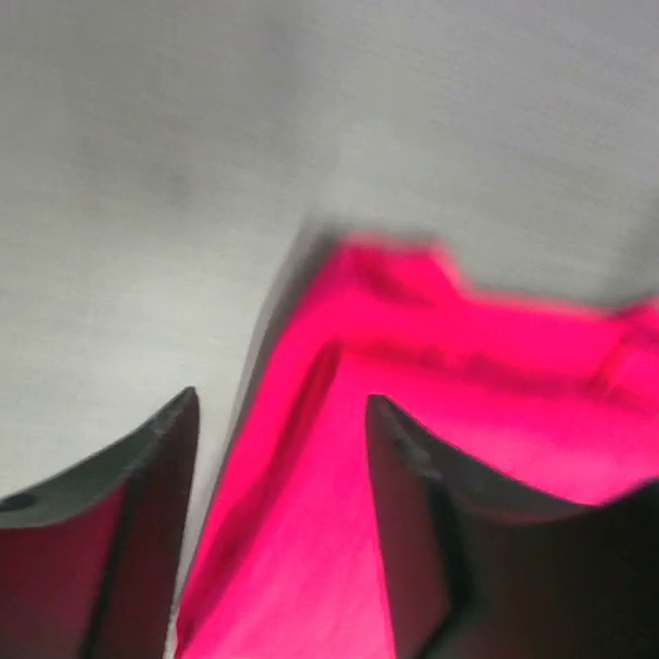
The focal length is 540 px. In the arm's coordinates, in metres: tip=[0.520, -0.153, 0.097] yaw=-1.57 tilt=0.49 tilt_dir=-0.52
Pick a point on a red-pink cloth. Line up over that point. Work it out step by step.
Red-pink cloth: pixel (558, 391)
Spot straight below the gripper: (237, 295)
Error right in the image ~ 0.151 m
Error up in the image ~ -0.057 m
Image right, in the arm's axes = (cos(yaw), sin(yaw)) = (cos(-1.57), sin(-1.57)) = (0.001, -1.000)
Image up, in the arm's axes = (-sin(yaw), cos(yaw)) = (1.000, 0.001)
Move = error right * image right + error up * image up = 0.151 * (0.001, -1.000) + (-0.057) * (1.000, 0.001) = (-0.057, -0.151) m
Goal = tip + move = (0.520, -0.153) + (-0.057, -0.151) = (0.463, -0.304) m
Distance to move = sqrt((-0.057)**2 + (-0.151)**2) = 0.161 m
Already lined up (within 0.02 m)? 0.161 >= 0.02, so no
